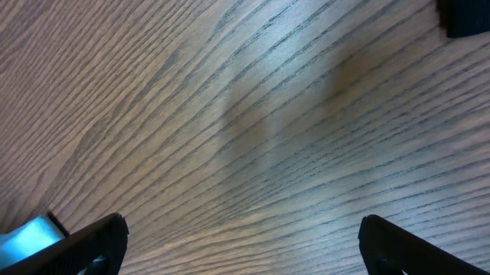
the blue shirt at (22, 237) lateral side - left
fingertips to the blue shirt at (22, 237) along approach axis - 0.119 m
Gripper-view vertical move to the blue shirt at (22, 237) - down
